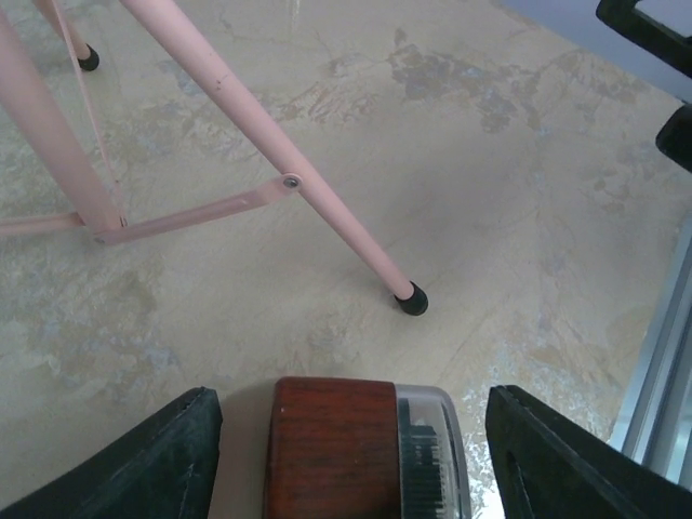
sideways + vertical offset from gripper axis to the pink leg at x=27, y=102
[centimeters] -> left: 13.3 cm, up: 5.7 cm
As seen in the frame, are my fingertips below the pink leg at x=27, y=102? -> yes
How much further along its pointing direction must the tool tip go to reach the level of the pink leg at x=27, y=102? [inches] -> around 4.3 in
